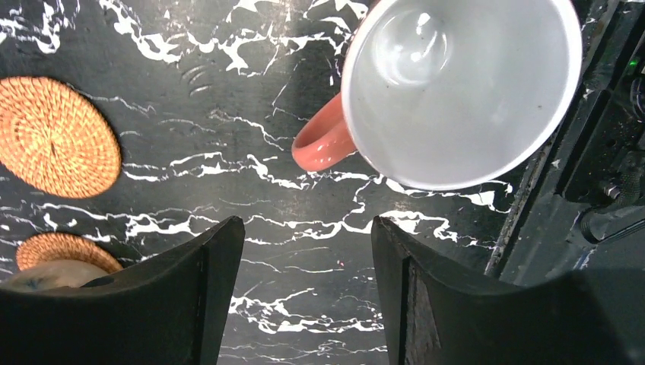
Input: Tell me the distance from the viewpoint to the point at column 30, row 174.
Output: 0.259 m.
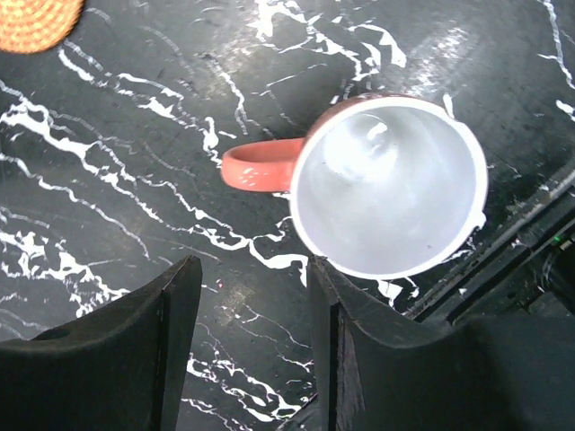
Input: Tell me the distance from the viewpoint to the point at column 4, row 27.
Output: 0.236 m.
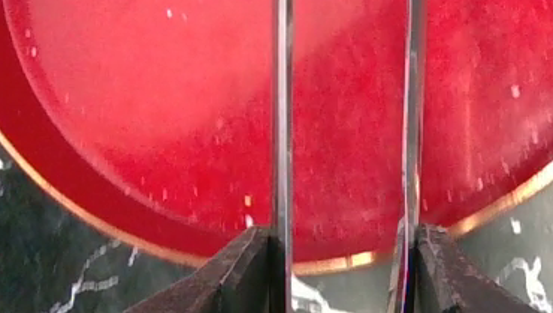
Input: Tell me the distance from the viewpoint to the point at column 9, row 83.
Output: 0.281 m.
